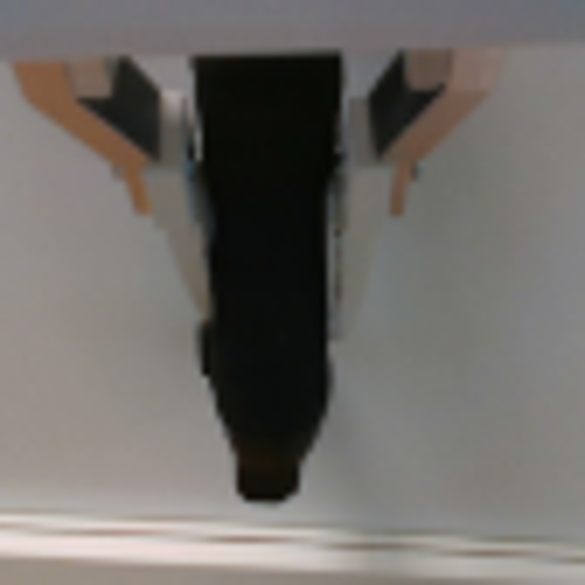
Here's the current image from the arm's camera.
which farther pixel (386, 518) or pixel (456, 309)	pixel (386, 518)
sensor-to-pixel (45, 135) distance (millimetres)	375
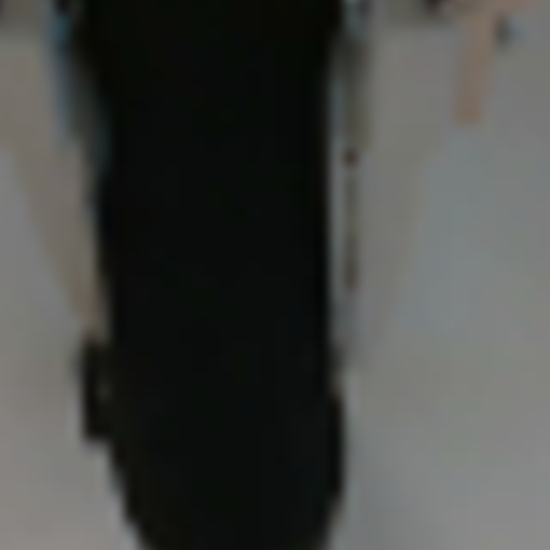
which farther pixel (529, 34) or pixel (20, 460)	pixel (20, 460)
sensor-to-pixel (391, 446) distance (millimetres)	426
